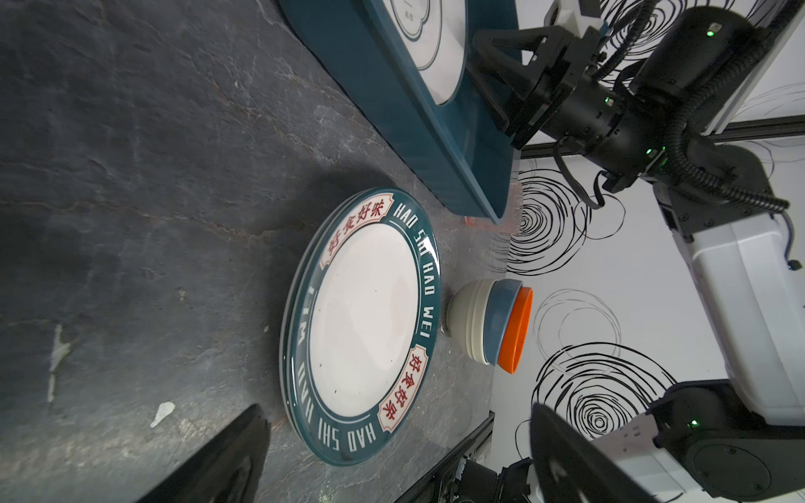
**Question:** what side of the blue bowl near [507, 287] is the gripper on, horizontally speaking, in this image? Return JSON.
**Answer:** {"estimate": "left"}

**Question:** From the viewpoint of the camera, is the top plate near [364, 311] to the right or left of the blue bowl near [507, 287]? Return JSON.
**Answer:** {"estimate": "left"}

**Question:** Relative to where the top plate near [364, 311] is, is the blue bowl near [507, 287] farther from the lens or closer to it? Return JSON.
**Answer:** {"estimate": "farther"}

